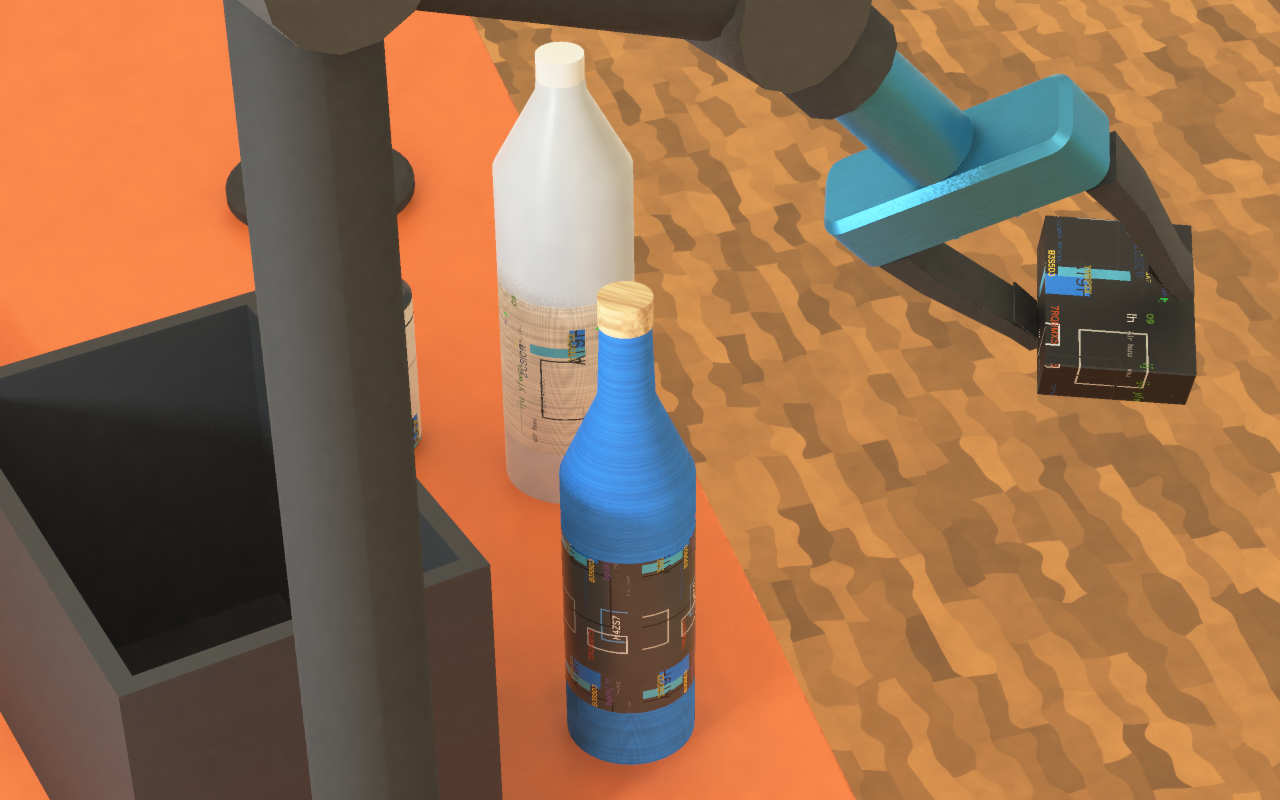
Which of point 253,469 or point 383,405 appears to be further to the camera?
point 253,469

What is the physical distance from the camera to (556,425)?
5.613 ft

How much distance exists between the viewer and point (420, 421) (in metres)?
1.80

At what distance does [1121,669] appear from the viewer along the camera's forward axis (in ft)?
9.98

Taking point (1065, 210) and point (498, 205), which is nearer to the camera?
point (498, 205)

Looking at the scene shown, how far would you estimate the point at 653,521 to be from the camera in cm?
144.2

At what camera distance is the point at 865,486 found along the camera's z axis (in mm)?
3330

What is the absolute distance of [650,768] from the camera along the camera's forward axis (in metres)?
1.54

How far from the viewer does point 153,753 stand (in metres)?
1.29

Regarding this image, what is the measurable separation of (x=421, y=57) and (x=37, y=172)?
0.35 m

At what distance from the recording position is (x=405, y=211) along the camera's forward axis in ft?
6.74

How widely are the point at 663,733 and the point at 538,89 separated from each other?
39.7 cm

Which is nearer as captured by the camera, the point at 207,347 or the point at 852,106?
the point at 852,106

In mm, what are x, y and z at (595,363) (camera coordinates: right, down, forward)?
(-28, -23, 1687)

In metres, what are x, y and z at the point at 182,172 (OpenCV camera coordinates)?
(-0.365, -0.181, 2.108)

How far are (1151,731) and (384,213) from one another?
7.010 feet

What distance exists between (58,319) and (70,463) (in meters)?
0.42
